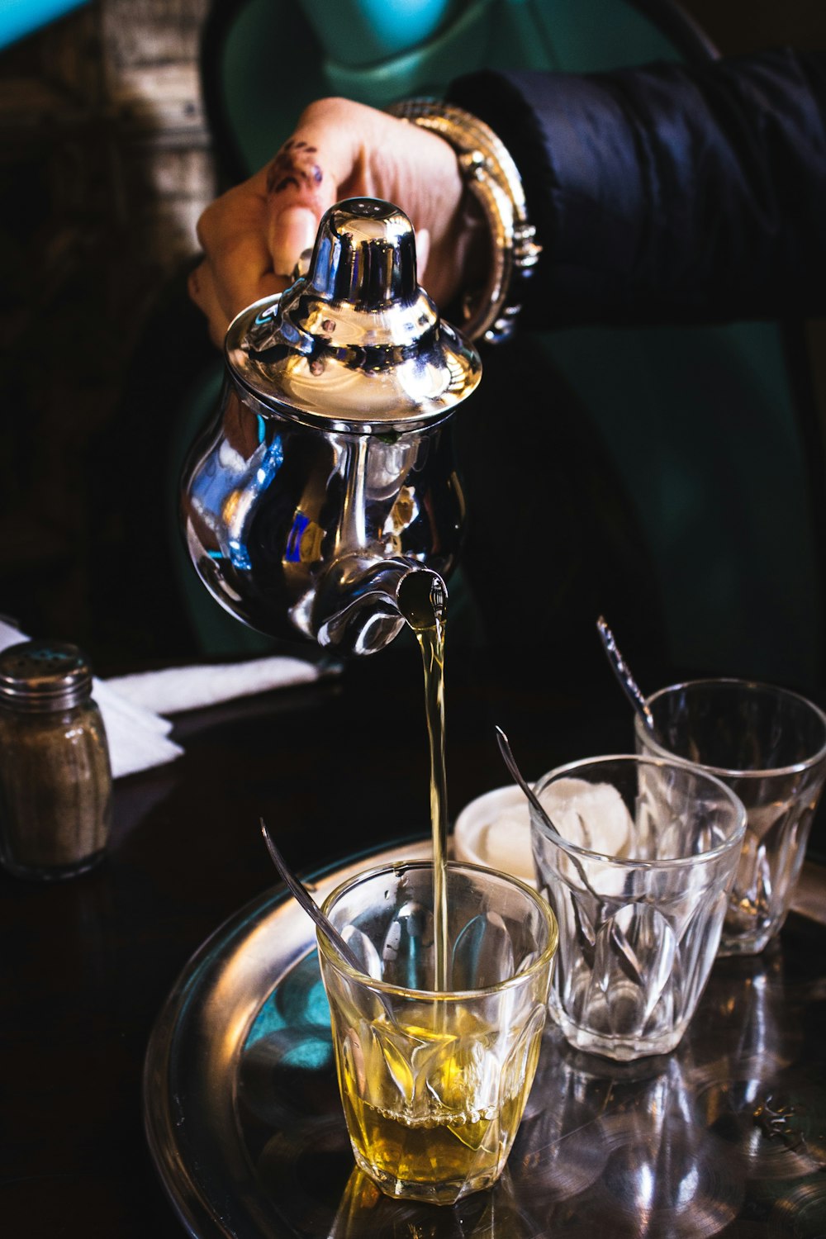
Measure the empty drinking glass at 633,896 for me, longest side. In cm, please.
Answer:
10.3 cm
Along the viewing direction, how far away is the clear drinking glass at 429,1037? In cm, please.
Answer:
57.3 cm
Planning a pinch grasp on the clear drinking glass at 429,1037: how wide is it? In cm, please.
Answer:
6.4 cm
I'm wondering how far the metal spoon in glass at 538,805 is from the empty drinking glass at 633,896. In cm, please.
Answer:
4.4 cm
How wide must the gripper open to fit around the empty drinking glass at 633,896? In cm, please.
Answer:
6.4 cm
